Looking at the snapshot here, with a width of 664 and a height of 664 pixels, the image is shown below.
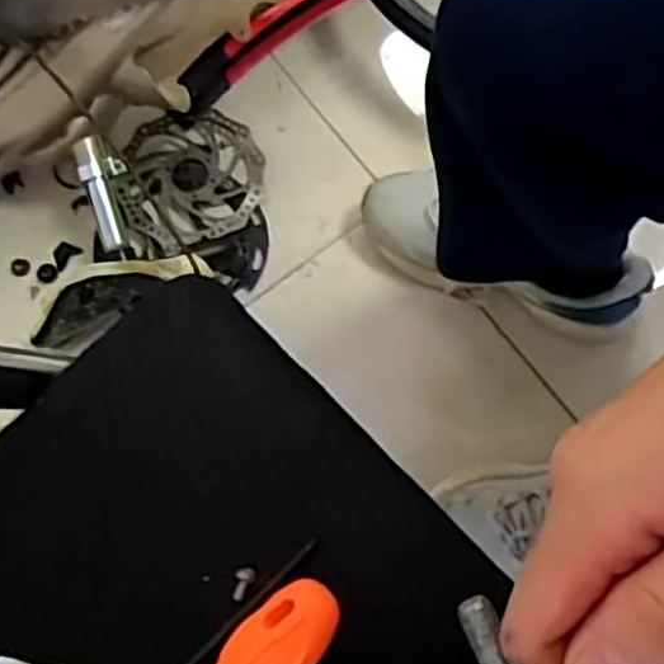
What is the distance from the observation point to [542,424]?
814mm

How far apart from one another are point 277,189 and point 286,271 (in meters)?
0.089

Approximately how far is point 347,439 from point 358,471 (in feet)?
0.050

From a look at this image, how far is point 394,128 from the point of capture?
916mm

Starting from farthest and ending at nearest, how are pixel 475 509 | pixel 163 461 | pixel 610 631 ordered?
1. pixel 475 509
2. pixel 163 461
3. pixel 610 631

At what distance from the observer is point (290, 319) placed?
0.850 metres

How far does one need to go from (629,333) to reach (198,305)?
54.1cm

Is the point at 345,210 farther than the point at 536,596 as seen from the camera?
Yes

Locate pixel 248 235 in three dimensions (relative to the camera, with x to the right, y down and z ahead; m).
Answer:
(-0.084, -0.098, 0.872)

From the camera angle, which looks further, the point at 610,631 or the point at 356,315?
the point at 356,315

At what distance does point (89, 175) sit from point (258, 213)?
16.8cm

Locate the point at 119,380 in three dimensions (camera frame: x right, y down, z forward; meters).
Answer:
(-0.093, 0.021, 0.387)

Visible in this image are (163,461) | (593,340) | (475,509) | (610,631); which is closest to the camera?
(610,631)

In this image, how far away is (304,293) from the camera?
86.2 cm

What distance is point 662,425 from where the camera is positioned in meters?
0.192

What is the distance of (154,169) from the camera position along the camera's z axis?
88.8 centimetres

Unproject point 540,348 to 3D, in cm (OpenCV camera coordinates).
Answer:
(20.3, 1.5, 82.5)

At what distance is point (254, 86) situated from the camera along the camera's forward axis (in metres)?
0.913

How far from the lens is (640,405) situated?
7.82 inches

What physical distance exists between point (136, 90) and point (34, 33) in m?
0.102

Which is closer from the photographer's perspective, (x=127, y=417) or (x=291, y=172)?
(x=127, y=417)

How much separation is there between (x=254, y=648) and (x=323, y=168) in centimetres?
64.3

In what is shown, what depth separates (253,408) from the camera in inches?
15.39
